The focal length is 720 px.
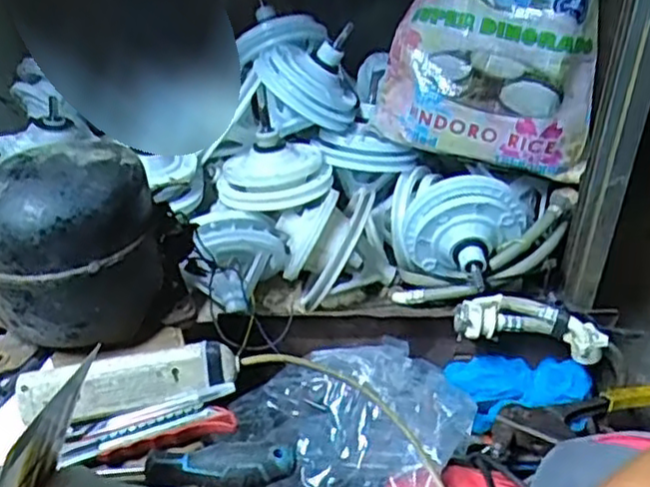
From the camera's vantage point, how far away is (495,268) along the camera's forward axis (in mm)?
858

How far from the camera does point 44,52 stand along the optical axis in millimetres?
1149

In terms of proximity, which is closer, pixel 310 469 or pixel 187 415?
pixel 187 415

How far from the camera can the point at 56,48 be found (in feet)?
3.72

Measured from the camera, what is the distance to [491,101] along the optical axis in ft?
2.79

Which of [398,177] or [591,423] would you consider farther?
[398,177]

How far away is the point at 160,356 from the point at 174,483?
109 mm

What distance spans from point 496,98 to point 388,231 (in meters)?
0.24

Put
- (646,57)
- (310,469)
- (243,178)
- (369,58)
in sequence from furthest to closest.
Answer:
(369,58) > (243,178) > (646,57) > (310,469)

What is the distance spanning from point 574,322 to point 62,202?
551 mm

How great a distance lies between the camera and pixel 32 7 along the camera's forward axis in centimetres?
109.3

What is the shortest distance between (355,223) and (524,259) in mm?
203

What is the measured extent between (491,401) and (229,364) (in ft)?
1.18

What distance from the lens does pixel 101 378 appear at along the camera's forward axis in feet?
1.93

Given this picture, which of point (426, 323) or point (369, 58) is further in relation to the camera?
point (369, 58)

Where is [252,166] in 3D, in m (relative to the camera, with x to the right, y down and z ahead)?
(-0.093, -0.099, 0.917)

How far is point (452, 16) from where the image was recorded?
0.86m

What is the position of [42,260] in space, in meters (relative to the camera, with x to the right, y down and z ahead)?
(-0.224, 0.014, 0.567)

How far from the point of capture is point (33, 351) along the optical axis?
25.84 inches

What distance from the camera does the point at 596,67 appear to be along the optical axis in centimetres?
82.2

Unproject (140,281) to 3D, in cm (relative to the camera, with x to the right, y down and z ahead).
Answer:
(-16.7, 3.5, 64.9)

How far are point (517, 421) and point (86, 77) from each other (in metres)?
0.84

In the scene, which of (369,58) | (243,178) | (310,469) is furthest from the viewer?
(369,58)
